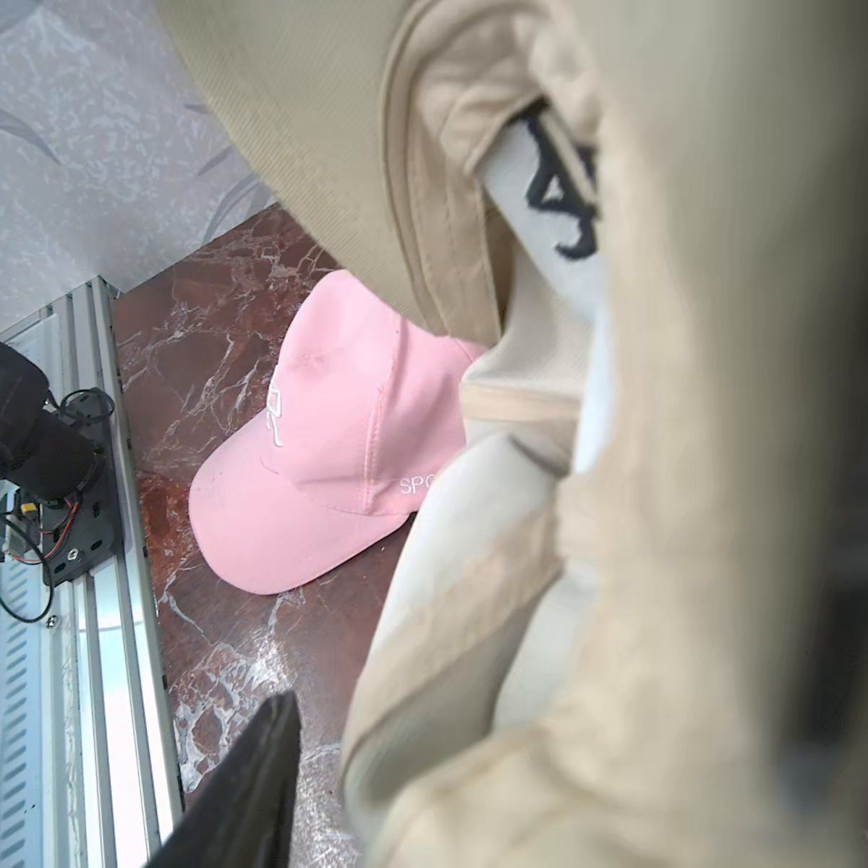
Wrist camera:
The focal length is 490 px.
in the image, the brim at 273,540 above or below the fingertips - Above.
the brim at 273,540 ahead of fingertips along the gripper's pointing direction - 220 millimeters.
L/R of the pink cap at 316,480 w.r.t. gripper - Left.
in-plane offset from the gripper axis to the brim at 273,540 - 90 millimeters left and 131 millimeters down.
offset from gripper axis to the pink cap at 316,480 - 55 millimeters left and 84 millimeters down.
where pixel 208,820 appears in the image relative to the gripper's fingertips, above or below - Below.
